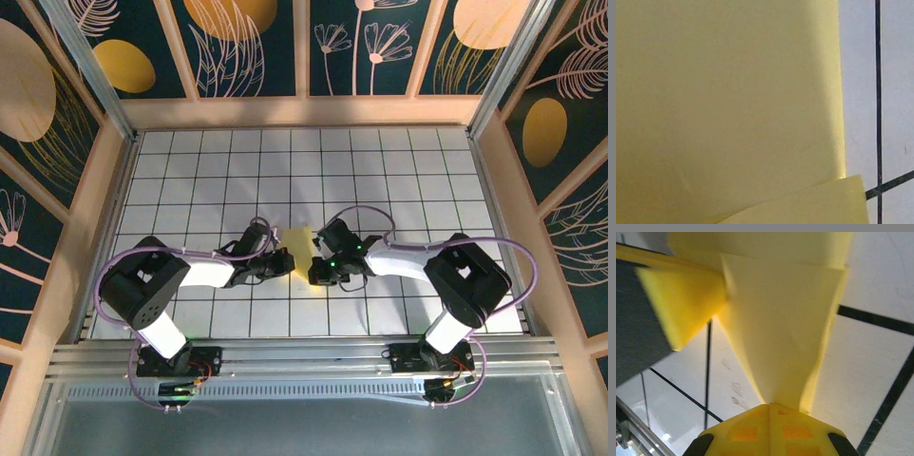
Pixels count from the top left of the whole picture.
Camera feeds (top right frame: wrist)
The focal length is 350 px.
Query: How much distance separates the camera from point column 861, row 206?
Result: Approx. 14.0 centimeters
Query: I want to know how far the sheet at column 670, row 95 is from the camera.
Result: Approx. 8.0 centimeters
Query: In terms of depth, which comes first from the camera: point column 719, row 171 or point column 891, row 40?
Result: Point column 719, row 171
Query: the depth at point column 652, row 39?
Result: Approx. 7.7 centimeters
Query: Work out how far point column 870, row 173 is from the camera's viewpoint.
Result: Approx. 14.7 centimeters
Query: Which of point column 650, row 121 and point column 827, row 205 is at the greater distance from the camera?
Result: Point column 827, row 205
